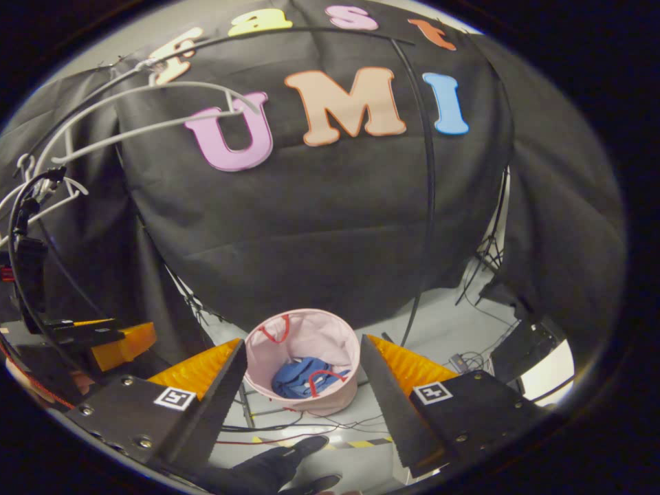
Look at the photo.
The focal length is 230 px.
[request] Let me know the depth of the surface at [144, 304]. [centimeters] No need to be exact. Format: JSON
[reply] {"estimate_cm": 65}
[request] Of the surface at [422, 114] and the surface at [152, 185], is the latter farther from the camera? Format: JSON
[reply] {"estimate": true}
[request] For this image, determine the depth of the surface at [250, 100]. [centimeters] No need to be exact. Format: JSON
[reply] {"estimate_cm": 52}
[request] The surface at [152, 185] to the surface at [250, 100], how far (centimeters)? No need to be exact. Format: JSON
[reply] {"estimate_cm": 49}
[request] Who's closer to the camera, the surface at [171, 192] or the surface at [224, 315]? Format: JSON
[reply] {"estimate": "surface at [171, 192]"}
